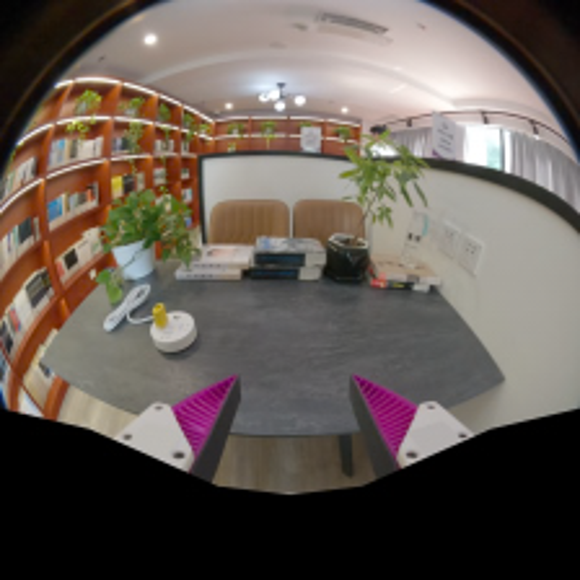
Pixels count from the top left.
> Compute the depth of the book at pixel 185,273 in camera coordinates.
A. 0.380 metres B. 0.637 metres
B
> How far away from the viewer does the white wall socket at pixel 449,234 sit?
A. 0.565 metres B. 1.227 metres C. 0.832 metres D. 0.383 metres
A
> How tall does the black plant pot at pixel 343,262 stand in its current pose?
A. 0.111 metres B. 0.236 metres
A
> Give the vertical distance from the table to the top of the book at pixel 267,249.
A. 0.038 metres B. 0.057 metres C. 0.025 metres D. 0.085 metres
D
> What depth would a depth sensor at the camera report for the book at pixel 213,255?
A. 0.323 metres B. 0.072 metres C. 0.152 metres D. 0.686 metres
D
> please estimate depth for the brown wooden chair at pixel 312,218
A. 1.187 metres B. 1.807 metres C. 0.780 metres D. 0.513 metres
A
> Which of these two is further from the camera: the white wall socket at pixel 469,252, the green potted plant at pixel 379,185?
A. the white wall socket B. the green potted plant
B
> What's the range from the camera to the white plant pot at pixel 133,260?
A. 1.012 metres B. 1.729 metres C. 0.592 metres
C
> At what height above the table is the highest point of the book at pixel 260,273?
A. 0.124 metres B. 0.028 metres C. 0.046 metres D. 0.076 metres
B
